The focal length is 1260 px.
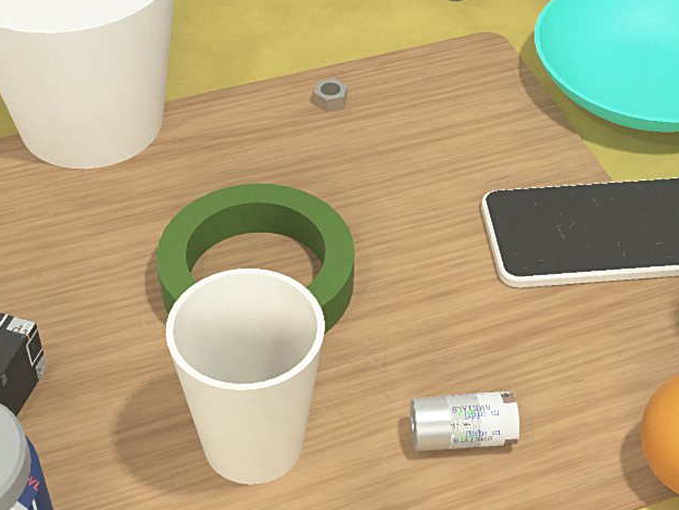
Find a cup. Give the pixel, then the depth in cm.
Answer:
(248, 348), 61.2 cm

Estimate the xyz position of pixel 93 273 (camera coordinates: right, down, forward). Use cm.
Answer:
(-13.7, 1.0, 70.1)

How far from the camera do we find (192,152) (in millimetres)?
771

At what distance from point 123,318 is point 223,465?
0.396 feet

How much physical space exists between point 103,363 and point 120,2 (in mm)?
196

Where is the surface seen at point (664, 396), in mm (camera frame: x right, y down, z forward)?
(151, 66, 586)

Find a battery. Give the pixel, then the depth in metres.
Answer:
[464, 421], 0.605 metres

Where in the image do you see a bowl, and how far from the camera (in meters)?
(652,51), 0.841 meters

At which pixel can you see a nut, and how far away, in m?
(330,100), 0.793 m

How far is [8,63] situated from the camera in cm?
69.4

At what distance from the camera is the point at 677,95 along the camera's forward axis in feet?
2.657

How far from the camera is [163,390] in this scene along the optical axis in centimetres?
64.5

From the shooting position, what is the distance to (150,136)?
2.532 ft

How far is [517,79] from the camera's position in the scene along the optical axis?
823 millimetres

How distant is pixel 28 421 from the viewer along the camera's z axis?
63.1cm

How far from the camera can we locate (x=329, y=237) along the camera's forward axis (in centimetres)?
68.9
